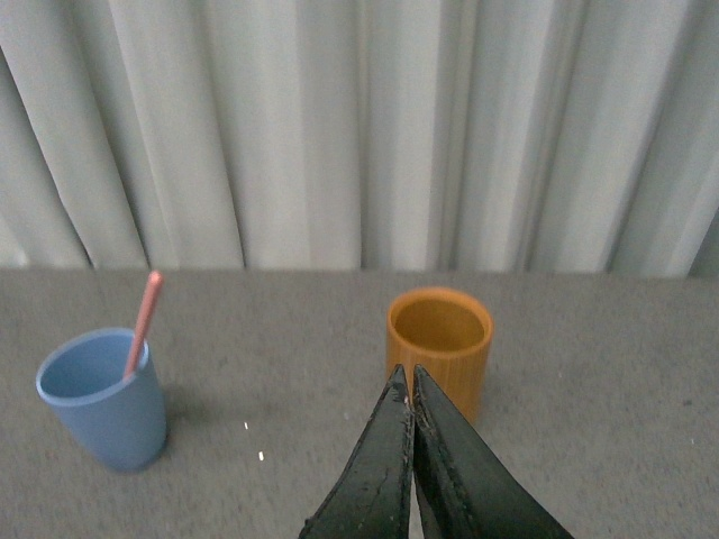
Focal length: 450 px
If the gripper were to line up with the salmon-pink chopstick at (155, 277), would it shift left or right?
left

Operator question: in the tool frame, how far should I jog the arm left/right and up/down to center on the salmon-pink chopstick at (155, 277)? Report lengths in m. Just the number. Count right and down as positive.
[-0.135, 0.070]

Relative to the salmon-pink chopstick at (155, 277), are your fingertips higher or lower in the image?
lower

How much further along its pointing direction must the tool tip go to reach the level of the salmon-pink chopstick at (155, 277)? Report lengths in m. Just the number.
0.162

